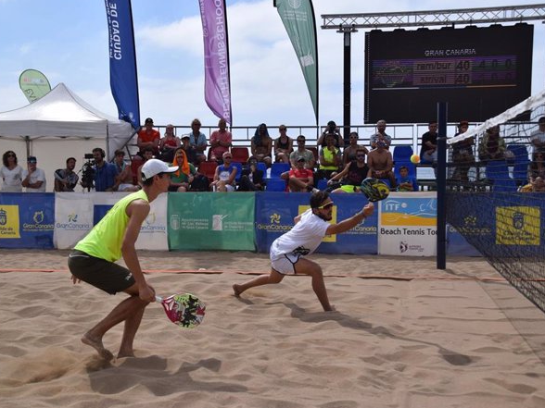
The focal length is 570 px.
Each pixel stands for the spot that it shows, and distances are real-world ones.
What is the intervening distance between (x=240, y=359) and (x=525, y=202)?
6.12 metres

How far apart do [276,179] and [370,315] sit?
7.30 m

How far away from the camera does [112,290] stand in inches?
166

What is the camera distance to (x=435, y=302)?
6.38 m

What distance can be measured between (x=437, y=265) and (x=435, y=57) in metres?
8.09

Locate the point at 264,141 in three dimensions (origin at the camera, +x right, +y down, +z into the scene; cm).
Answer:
(-19, -153, 1392)

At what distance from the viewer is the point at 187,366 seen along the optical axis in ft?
13.6

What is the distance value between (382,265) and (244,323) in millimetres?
4376

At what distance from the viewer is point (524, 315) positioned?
19.0 ft

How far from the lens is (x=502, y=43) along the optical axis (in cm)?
1500

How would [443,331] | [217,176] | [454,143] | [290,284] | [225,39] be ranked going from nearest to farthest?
1. [443,331]
2. [290,284]
3. [454,143]
4. [217,176]
5. [225,39]

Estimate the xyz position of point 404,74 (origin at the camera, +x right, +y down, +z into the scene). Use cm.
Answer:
(349, -343, 1517)

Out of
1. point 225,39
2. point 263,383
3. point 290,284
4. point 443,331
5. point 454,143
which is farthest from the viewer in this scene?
point 225,39

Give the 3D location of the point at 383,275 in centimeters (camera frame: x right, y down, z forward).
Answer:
(161, 104, 832)

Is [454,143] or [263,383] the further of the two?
[454,143]

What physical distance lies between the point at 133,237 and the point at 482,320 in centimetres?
361

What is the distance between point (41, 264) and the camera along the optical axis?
9.48m

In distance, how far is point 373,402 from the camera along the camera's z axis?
3.48m

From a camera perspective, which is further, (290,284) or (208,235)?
(208,235)

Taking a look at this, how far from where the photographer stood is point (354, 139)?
1308 cm

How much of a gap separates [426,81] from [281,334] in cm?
1171

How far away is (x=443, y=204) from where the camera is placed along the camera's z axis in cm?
843

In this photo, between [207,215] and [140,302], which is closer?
[140,302]
